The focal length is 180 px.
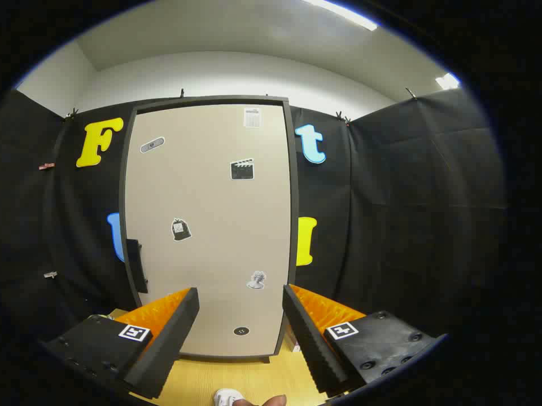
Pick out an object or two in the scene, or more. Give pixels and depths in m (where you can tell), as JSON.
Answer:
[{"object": "shoe cabinet", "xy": [208, 225], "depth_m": 0.361}, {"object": "clapperboard sticker", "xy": [241, 169], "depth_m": 0.375}, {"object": "round dark sticker", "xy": [240, 331], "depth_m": 0.372}, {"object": "dark handle", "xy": [136, 265], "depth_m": 0.321}, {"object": "square marker tag", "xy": [134, 332], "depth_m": 0.047}, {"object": "person", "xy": [275, 401]}]

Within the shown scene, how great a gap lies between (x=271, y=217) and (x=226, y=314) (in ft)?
0.981

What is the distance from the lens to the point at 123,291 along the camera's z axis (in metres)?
0.603

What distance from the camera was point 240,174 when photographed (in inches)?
14.75

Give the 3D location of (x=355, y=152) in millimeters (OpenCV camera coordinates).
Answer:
(545, -361, 1042)

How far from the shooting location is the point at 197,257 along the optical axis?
0.356 meters

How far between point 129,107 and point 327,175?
125.4 centimetres

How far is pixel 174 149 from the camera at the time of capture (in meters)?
0.349

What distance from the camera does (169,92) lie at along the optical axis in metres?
0.807

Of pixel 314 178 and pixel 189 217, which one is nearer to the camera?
pixel 189 217

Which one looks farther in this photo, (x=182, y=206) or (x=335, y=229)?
(x=335, y=229)

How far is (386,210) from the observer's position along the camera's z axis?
860 millimetres

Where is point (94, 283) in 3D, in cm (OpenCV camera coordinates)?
(-88.4, 48.2, 52.5)

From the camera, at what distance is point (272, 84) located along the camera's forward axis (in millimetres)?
989

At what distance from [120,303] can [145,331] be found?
103.9cm

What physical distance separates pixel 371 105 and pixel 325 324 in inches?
69.27

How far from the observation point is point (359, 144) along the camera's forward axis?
3.325 ft
